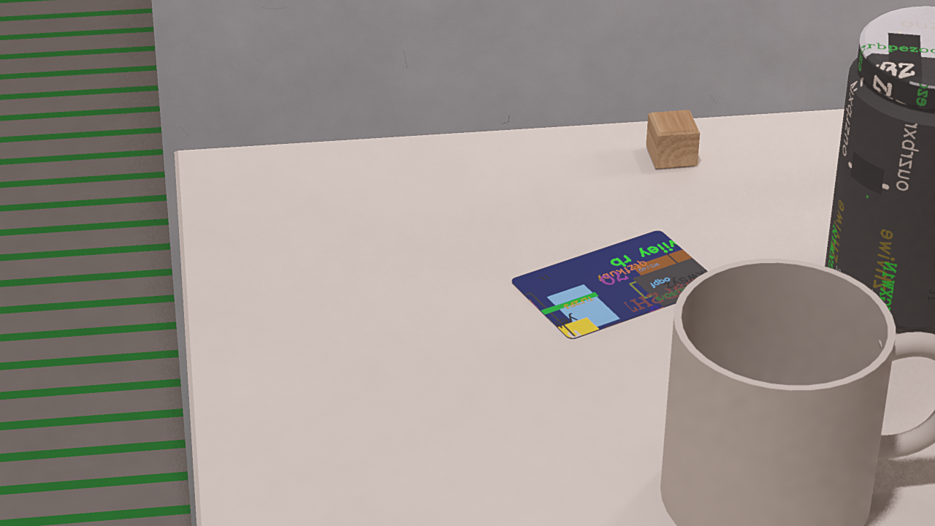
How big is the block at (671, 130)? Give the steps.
True span ≈ 2.9 cm
Edge pixels: (670, 111), (674, 167)
Span in the image = sqrt((674 - 670)^2 + (167 - 111)^2) = 56 px
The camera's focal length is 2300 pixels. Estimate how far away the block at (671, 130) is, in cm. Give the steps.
Depth = focal length * true span / span in the image = 2300 * 2.9 / 56 = 119.1 cm
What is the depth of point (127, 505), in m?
2.087
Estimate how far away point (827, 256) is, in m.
1.078
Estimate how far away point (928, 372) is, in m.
1.035
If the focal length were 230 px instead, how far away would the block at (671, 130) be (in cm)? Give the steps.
Depth = focal length * true span / span in the image = 230 * 2.9 / 56 = 11.9 cm
